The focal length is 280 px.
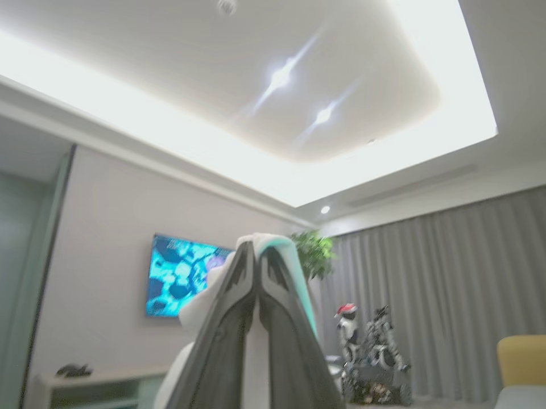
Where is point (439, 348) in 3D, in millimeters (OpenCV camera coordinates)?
(1860, 1606, 3074)

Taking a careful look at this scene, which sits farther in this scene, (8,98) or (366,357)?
(366,357)

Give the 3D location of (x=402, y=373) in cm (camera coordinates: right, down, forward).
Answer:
(136.7, 178.4, 287.4)

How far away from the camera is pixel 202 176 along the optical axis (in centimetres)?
299.1

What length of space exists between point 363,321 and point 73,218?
3.527 metres

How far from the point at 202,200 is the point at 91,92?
4.392 ft

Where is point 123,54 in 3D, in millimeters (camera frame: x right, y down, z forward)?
(-1044, -1049, 1951)

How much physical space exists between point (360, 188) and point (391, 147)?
2.096 feet

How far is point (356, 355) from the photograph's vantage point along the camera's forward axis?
3.286 metres

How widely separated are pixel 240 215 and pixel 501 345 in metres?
2.652

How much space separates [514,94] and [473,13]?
919 mm

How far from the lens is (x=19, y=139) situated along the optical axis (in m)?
2.109

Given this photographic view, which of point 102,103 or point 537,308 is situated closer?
point 102,103

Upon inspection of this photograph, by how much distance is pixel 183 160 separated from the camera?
9.014 feet

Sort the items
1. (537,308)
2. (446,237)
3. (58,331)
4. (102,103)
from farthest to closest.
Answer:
(446,237) → (537,308) → (102,103) → (58,331)

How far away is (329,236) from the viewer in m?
4.379

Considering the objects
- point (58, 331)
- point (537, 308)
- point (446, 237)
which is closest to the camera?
point (58, 331)

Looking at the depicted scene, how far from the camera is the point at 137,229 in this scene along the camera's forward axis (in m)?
2.376

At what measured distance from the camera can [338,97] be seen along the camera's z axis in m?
2.406

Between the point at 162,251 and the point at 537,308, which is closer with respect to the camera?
the point at 162,251

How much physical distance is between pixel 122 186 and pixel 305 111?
1734mm

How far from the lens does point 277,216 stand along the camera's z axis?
3.760 m

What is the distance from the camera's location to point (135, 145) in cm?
249.5
